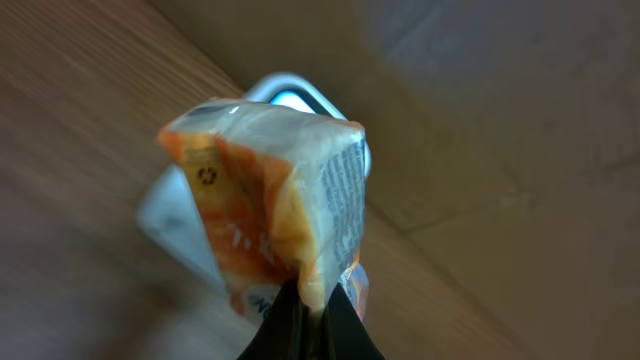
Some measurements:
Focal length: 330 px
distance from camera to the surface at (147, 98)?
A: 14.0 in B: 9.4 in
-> B
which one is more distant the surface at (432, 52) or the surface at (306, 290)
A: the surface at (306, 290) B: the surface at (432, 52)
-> B
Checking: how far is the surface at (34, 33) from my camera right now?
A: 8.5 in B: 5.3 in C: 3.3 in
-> A
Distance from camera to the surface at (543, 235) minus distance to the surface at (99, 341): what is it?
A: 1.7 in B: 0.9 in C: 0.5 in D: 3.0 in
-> D
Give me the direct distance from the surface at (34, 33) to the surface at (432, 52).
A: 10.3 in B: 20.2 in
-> A
